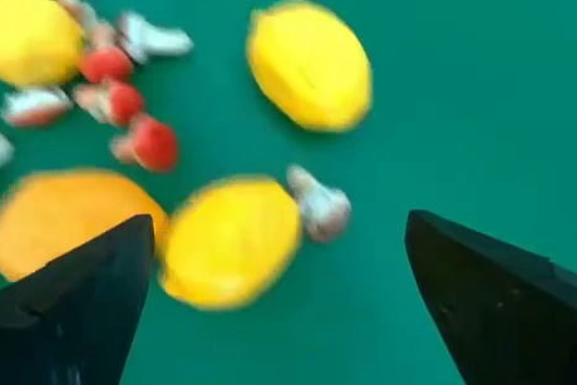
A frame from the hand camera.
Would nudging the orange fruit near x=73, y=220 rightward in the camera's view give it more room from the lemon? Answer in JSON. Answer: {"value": "no"}
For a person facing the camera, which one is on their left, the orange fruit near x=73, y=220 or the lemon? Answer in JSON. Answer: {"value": "the lemon"}
